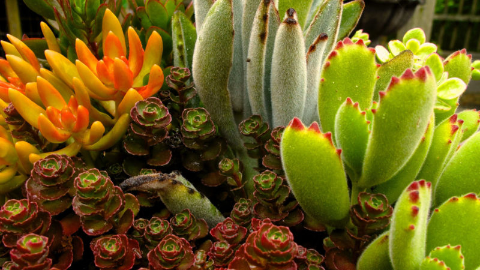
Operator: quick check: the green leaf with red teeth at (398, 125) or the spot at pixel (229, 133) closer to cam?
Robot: the green leaf with red teeth at (398, 125)
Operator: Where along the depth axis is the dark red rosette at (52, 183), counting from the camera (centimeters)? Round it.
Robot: 25 centimeters
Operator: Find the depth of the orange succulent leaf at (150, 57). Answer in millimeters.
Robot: 292 millimeters
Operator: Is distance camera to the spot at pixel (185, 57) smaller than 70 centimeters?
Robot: yes
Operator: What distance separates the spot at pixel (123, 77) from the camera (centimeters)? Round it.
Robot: 27 centimeters
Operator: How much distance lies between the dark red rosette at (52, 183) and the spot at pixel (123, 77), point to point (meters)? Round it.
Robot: 0.05 meters
